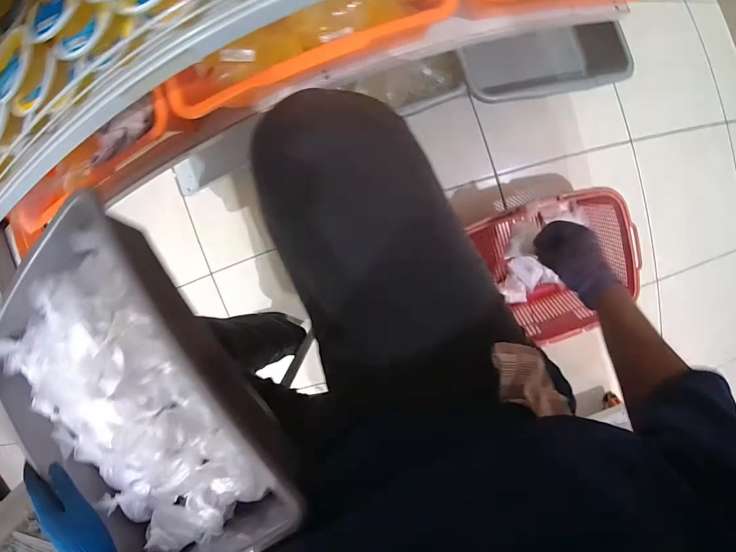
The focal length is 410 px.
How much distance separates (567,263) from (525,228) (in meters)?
0.124

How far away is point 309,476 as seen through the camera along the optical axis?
1.407ft

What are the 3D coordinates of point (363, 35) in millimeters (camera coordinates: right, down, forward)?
(-7, -231, 337)

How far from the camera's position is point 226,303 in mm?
1058

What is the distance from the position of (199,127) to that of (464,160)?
0.622m

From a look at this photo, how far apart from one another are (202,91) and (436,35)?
11.48 inches

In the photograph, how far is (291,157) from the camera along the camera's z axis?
0.364 m

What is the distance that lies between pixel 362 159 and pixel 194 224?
80.2 cm

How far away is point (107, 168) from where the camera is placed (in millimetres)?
402

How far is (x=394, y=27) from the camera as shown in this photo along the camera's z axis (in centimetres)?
33.5

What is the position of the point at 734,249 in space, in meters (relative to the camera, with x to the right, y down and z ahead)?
(1.111, -0.099, 0.847)

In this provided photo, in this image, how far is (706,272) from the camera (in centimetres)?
88.5

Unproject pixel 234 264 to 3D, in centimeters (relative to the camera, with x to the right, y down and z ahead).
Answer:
(-35.1, -3.1, 102.0)

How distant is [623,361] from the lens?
440 mm

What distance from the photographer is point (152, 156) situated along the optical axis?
472mm

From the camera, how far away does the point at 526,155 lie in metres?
0.890
